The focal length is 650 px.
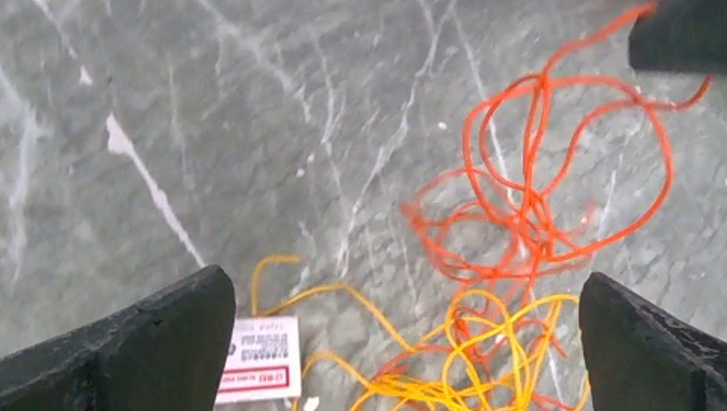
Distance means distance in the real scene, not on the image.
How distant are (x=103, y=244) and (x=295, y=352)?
105 mm

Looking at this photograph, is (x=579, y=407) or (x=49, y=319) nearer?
(x=49, y=319)

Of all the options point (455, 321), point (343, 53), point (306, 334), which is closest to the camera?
point (306, 334)

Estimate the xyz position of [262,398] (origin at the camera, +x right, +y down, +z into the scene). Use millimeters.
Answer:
(-45, 88, 305)

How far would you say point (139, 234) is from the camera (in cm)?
33.0

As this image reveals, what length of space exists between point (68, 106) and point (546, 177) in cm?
27.2

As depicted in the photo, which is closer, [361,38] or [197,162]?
[197,162]

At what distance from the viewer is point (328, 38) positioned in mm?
393

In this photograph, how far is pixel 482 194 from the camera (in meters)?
0.39

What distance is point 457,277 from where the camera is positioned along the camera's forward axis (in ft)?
1.21

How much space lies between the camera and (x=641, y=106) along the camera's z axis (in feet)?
1.47

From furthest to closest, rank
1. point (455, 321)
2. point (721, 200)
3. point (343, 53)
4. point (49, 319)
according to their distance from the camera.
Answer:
1. point (721, 200)
2. point (343, 53)
3. point (455, 321)
4. point (49, 319)

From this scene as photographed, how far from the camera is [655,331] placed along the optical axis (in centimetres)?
9.9

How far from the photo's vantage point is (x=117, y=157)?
1.110ft

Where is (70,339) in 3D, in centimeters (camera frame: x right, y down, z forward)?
(-4.4, 2.0, 10.4)

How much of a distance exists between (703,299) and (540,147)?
150 mm

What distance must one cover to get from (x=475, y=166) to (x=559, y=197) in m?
0.06

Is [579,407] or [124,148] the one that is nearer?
[124,148]

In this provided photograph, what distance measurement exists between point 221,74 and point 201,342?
0.26m

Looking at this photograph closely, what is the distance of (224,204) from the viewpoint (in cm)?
34.5

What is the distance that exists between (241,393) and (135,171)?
0.403ft

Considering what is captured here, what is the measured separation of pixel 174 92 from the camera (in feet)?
1.17

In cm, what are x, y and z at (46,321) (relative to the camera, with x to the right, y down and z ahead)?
(-14.1, 5.2, 30.7)
